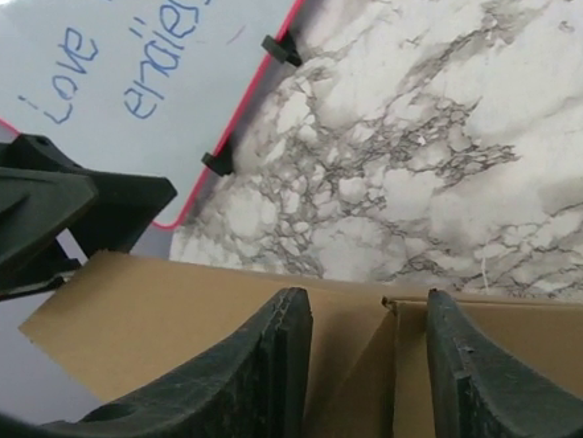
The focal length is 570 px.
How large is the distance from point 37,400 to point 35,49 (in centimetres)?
42.1

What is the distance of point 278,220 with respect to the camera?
0.571 meters

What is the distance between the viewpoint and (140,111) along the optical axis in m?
0.680

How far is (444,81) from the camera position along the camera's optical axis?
40.8cm

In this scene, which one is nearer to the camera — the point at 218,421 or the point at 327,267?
the point at 218,421

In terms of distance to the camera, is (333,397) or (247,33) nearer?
(333,397)

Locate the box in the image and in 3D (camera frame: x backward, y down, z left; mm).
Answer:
(565, 352), at (-182, 45, -93)

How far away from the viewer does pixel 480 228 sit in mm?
353

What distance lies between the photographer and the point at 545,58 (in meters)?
0.334

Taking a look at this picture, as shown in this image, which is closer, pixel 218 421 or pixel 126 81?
pixel 218 421

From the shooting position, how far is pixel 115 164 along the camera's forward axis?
2.373 feet

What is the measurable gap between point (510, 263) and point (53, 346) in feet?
0.797

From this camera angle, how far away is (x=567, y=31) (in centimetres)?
32.4

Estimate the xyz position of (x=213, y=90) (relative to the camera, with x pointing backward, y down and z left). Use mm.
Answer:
(-639, -137, 80)

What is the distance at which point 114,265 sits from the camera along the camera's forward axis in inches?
11.82

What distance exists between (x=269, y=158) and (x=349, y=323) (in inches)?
18.85

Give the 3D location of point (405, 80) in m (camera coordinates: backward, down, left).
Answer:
(-0.447, -0.110, -0.090)

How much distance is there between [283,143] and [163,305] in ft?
1.240
